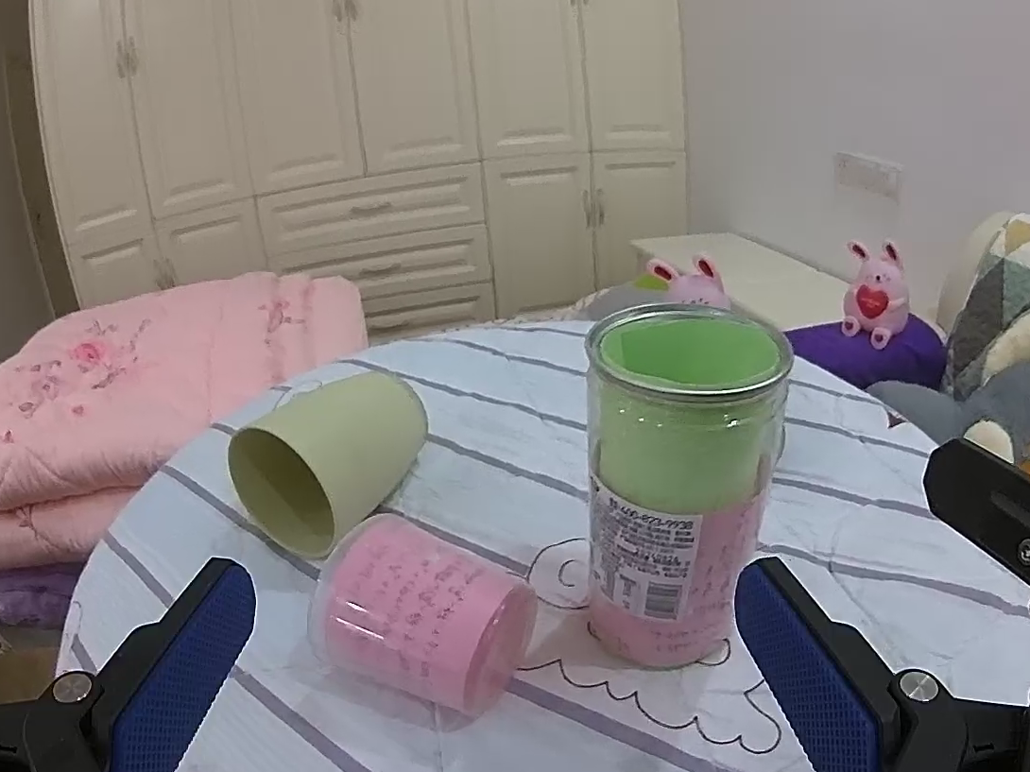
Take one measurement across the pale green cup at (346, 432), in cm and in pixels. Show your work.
True span ≈ 11.9 cm
Edges: (252, 521), (402, 381)
Span in pixels = √((402 − 252)² + (521 − 381)²) = 205 px
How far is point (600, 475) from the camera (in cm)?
19.0
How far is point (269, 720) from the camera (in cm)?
19.7
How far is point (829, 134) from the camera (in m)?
1.215
